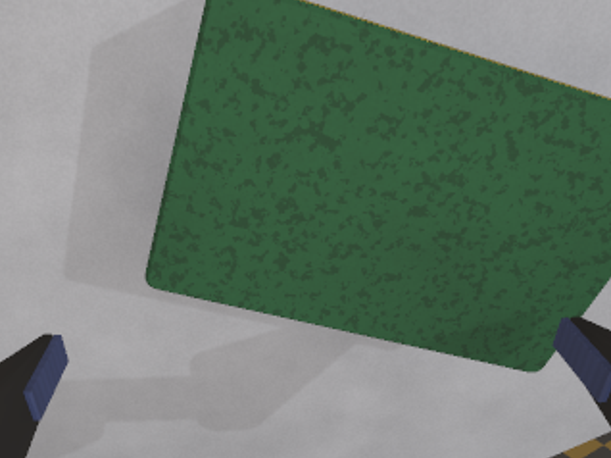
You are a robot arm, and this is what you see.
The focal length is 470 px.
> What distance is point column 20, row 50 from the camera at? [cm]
9.6 cm.
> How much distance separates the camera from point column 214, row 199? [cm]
9.2 cm.
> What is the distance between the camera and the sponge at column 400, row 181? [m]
0.094 m.
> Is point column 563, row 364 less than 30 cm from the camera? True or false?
True.
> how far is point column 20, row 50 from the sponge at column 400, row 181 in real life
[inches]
3.4 in.
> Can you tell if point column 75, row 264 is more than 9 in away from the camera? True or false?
False.
